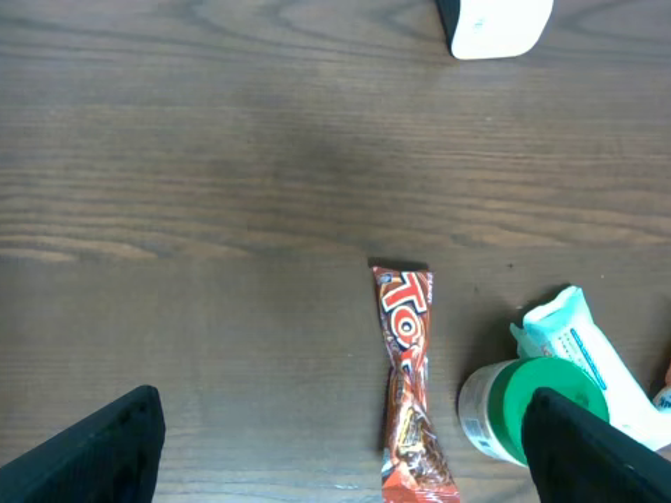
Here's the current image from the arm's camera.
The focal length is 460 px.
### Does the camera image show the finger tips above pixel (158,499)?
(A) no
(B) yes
B

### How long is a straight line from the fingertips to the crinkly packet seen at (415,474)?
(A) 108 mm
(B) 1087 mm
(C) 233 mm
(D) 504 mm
C

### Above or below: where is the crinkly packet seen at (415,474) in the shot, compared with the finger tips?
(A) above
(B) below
B

